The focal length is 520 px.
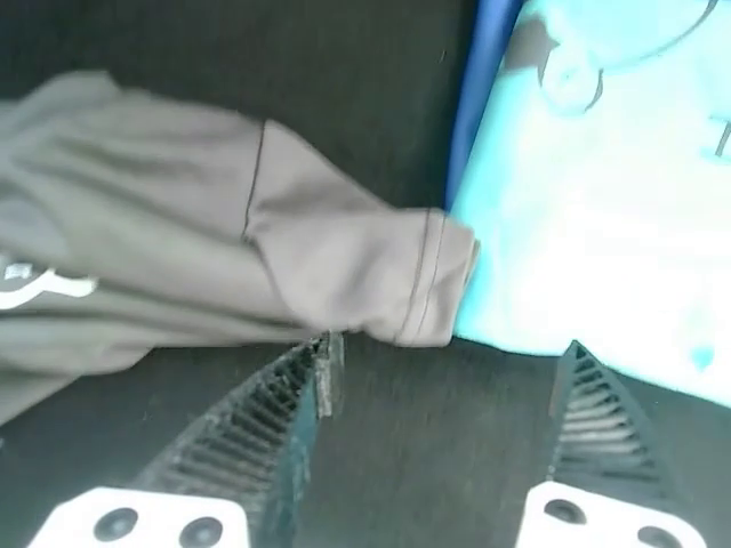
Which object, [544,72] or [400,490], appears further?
[400,490]

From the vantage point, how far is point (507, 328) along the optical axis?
0.19m

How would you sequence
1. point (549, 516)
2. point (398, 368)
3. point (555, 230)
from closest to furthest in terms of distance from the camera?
point (549, 516) < point (555, 230) < point (398, 368)

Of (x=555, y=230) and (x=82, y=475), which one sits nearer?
(x=555, y=230)

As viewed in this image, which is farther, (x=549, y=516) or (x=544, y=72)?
(x=544, y=72)

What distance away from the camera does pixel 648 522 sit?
0.212 feet

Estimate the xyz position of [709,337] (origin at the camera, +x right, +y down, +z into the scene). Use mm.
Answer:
(135, 27, 201)

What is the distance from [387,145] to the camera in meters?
0.23

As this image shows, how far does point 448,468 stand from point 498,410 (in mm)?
38

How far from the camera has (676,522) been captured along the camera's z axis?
0.07 m

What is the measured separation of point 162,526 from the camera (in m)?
0.07

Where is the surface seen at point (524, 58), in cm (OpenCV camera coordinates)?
(6.2, -7.8, 19.5)

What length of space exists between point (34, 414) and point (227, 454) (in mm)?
212

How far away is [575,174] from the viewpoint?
0.19m

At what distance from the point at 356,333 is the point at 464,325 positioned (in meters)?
0.06

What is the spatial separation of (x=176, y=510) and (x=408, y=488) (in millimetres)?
207

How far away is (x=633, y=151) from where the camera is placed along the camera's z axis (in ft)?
0.63

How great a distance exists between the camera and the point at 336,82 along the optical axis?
22.9 centimetres

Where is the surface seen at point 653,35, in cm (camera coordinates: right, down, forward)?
(11.0, -8.6, 19.4)

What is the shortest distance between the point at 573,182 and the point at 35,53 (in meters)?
0.23

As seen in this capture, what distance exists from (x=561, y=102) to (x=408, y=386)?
0.14 meters

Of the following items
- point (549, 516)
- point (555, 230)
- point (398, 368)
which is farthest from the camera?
point (398, 368)

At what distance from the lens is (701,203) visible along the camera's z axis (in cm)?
19.7
